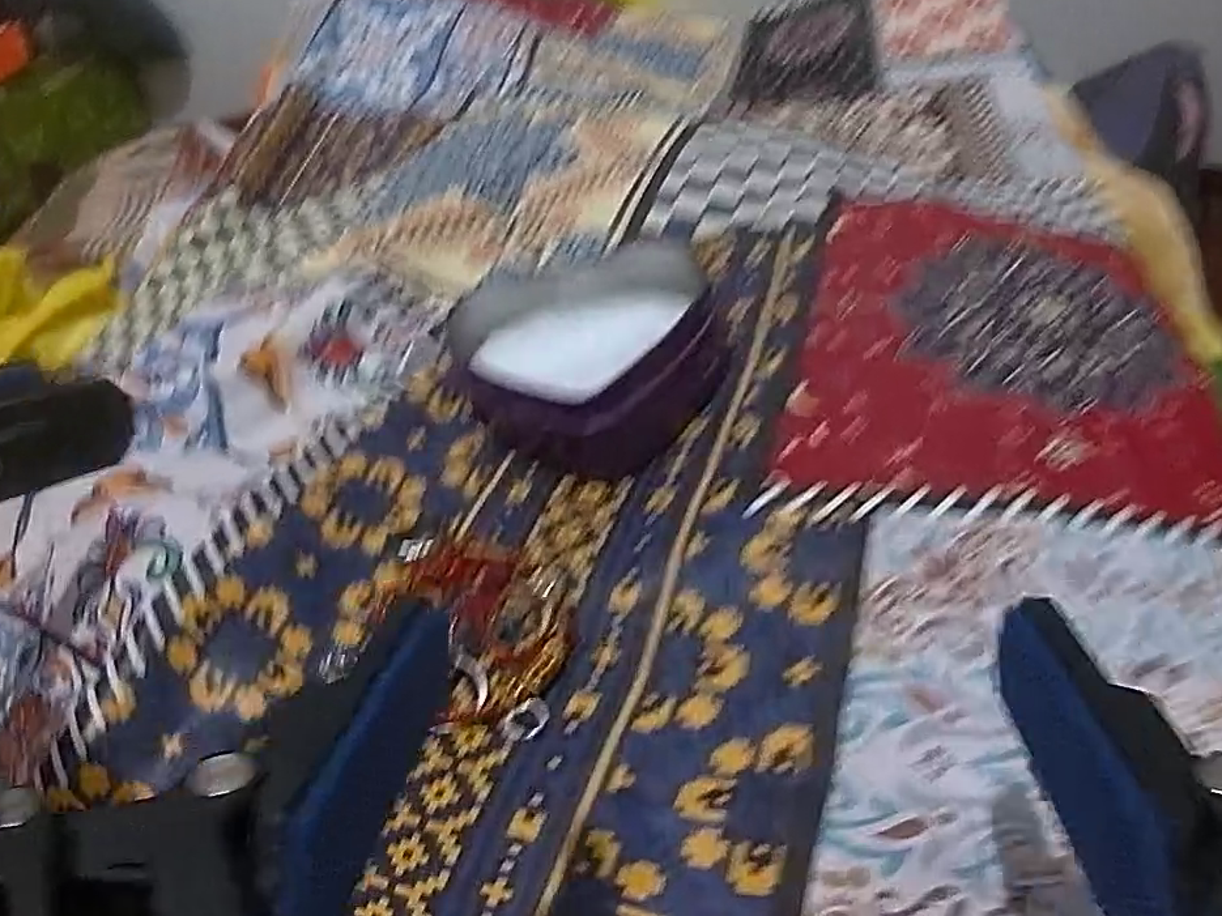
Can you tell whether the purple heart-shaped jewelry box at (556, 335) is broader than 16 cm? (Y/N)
N
